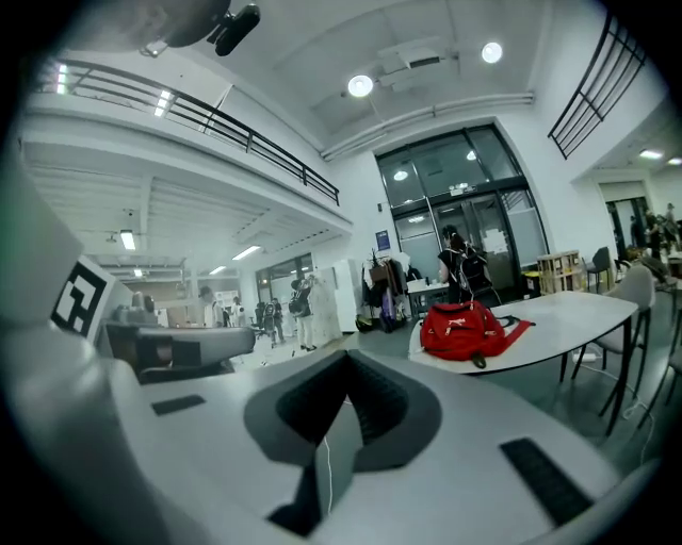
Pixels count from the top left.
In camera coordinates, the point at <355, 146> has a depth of 3.45 m.
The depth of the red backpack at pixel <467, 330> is 0.57 m.
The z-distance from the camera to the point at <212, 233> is 2.70 m.
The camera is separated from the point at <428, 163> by 3.21 m.
